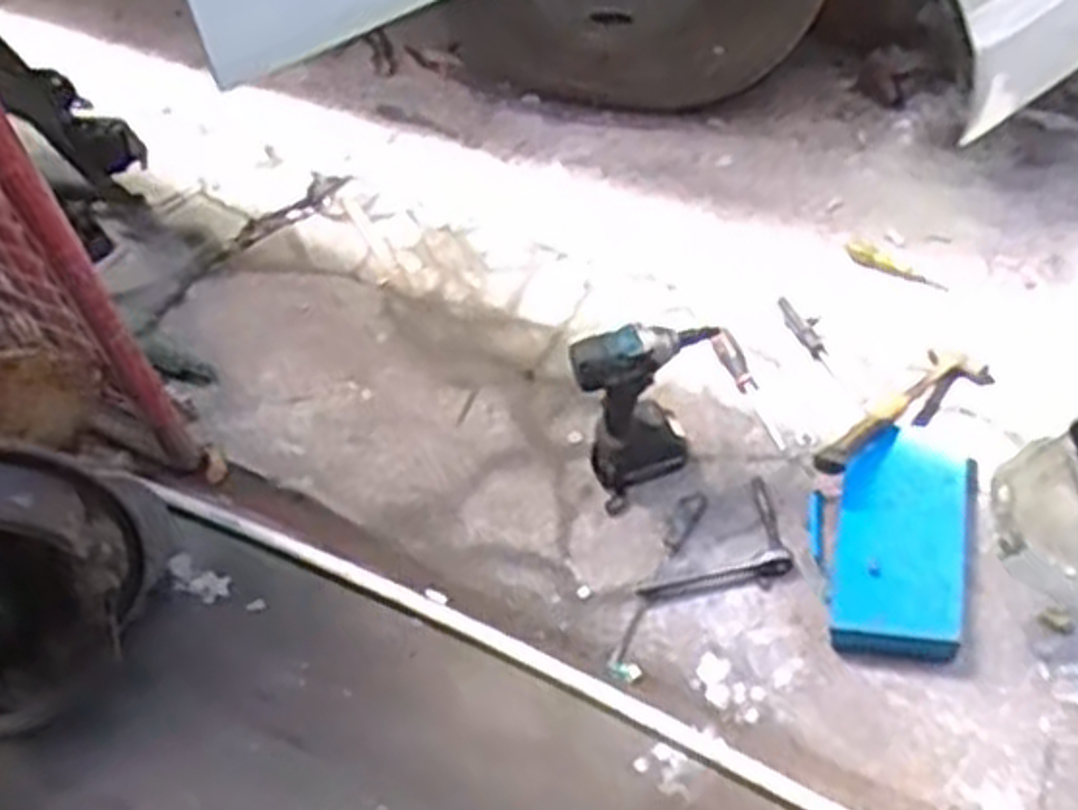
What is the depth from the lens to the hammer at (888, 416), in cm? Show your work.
Edge pixels: (814, 468), (985, 364)
True span parallel to the image plane ≈ 26.2 cm
Span in pixels = sqrt((985 - 814)^2 + (468 - 364)^2) = 200 px
Focal length ≈ 1270 px
Distance = focal length * true span / span in pixels = 1270 * 26.2 / 200 = 166.4 cm
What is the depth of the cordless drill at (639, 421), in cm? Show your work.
Edge pixels: (623, 324), (623, 508)
True span parallel to the image plane ≈ 22.9 cm
Span in pixels = 508 - 324 = 184 px
Distance = focal length * true span / span in pixels = 1270 * 22.9 / 184 = 158.1 cm
